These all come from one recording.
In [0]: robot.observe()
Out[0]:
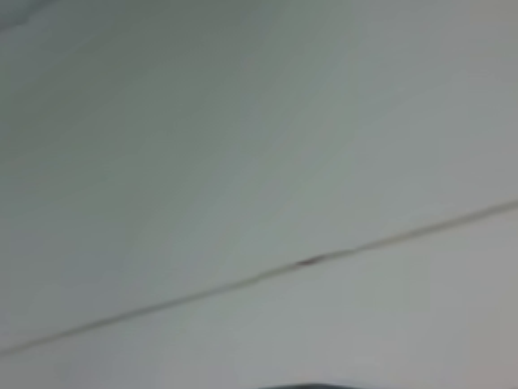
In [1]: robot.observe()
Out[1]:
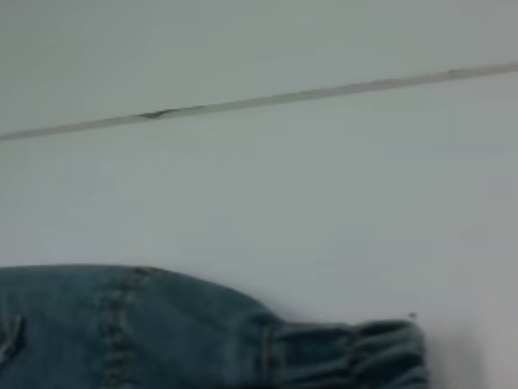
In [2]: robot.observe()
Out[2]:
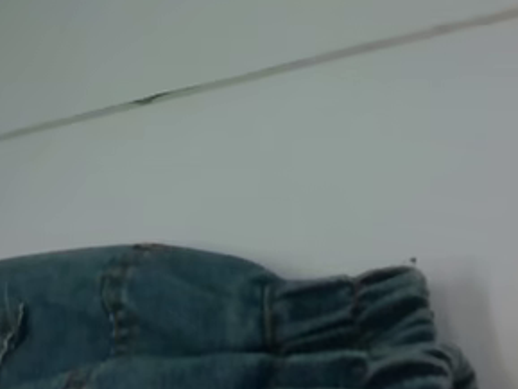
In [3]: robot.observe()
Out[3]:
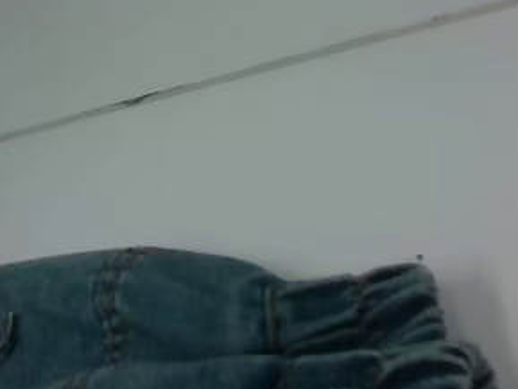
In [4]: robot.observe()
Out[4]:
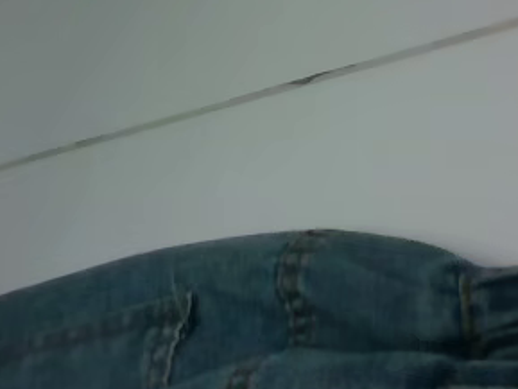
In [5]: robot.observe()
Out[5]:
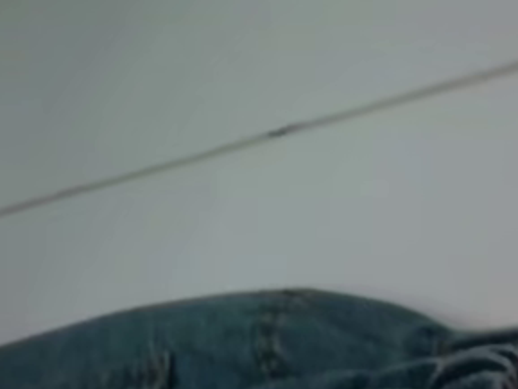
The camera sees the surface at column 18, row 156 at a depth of 21 in.
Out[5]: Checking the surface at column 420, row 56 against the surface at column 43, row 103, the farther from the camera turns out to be the surface at column 43, row 103.
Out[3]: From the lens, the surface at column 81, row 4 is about 19 in away.
